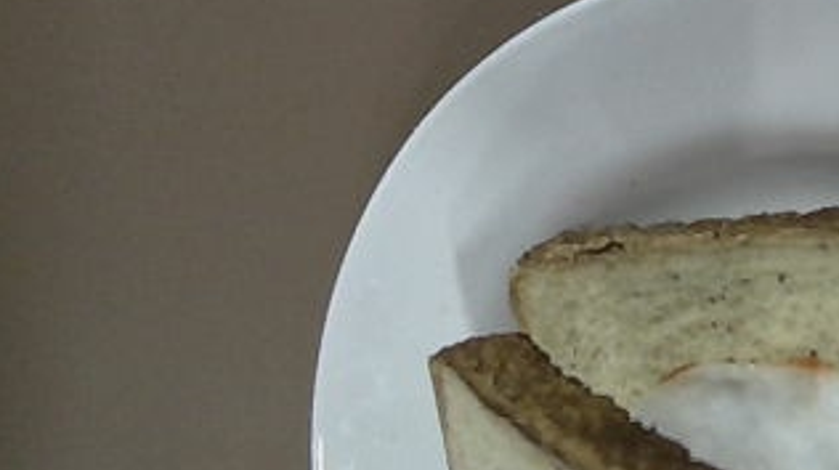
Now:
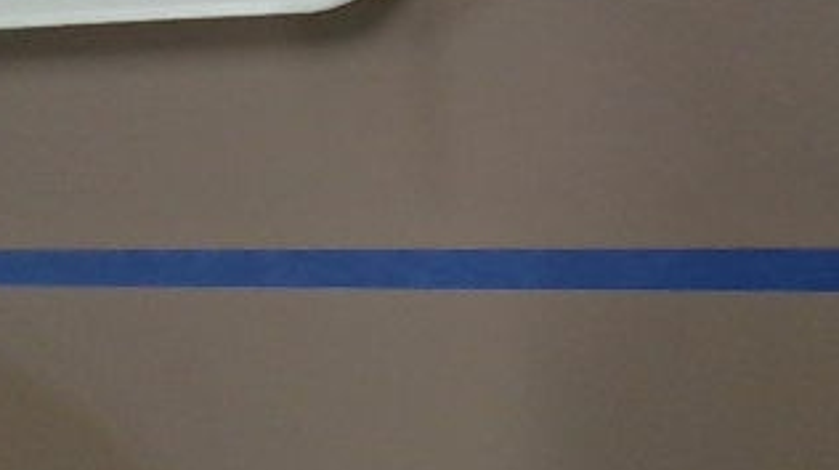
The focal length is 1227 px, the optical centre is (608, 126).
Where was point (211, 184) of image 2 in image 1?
out of view
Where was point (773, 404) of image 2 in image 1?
out of view
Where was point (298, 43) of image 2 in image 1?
out of view
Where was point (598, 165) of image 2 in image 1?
out of view
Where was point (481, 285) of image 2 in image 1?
out of view
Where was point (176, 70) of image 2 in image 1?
out of view
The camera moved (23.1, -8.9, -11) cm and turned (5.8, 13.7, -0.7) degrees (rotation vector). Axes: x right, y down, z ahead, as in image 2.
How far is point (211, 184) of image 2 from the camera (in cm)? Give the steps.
Match in image 1: out of view, so can't triangulate
Depth by eye ≈ 32.4 cm
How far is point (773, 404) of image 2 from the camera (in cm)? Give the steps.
Match in image 1: out of view, so can't triangulate
Depth by eye ≈ 28.8 cm
